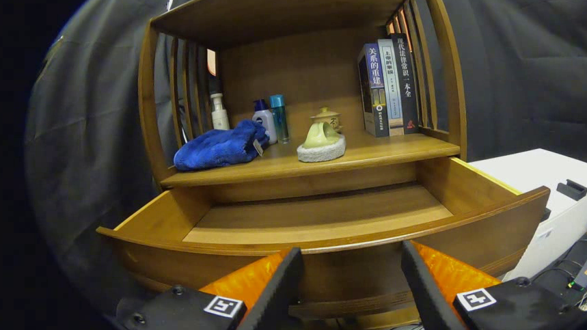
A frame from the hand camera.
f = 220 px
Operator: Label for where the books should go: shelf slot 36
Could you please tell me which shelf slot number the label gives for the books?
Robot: Shelf slot 36
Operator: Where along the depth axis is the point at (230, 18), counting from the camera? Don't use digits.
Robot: Forty-one centimetres
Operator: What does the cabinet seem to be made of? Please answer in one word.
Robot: Wood
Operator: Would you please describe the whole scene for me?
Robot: A wooden cabinet with an open shelf stands in front of dark, draped fabric, and a drawer beneath the shelf is pulled out and looks empty. On the shelf are a cloth, a few bottles, some small items and several upright books. Two dark gripper fingers with orange parts and square markers reach in from the bottom, and a white surface is visible on the right.
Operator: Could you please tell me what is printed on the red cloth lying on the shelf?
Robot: The cloth on the shelf is actually blue, not red, and no print can be made out on it.
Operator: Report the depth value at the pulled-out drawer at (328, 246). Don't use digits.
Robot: Fourteen centimetres
